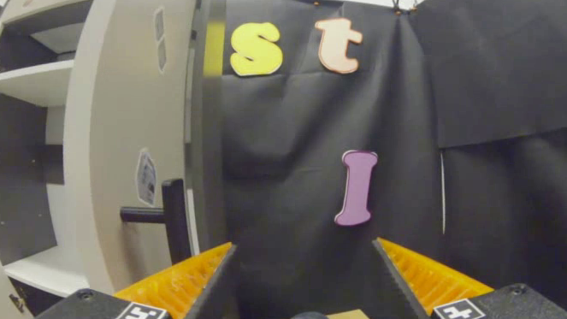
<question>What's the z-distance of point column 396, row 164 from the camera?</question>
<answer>Approx. 92.4 centimeters.</answer>
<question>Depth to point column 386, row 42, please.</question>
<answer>Approx. 91.8 centimeters.</answer>
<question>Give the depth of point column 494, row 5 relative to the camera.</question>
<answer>Approx. 54.5 centimeters.</answer>
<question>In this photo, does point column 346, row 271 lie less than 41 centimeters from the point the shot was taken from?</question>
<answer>No.</answer>
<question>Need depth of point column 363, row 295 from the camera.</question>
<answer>Approx. 92.1 centimeters.</answer>
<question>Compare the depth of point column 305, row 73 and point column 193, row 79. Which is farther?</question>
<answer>Point column 305, row 73.</answer>
